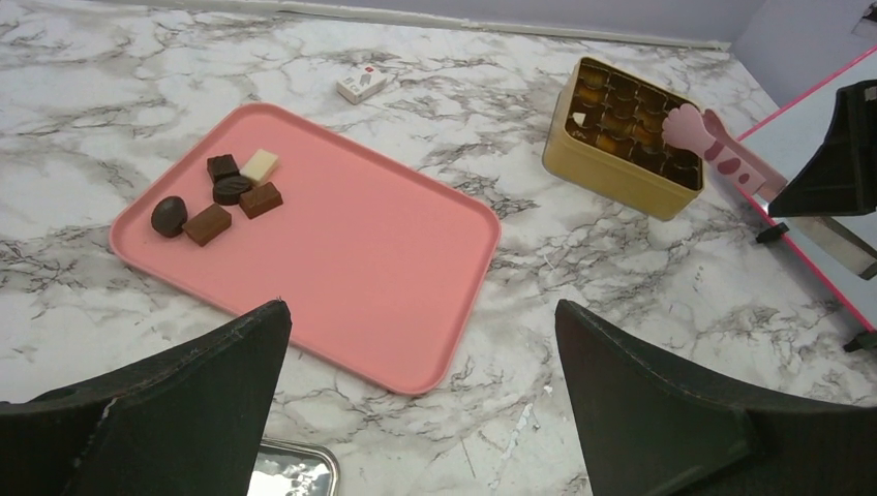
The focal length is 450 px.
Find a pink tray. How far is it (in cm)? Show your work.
Position in the image: (372, 248)
Edge pixels: (167, 170), (469, 311)
Size in the image = sqrt((469 - 167)^2 + (311 - 170)^2) = 333 px
Real size: about 30.9 cm
Depth = focal length * real size / size in the image = 450 * 30.9 / 333 = 41.8 cm
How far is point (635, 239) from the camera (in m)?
0.524
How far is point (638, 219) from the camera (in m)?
0.544
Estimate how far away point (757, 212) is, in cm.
60.8
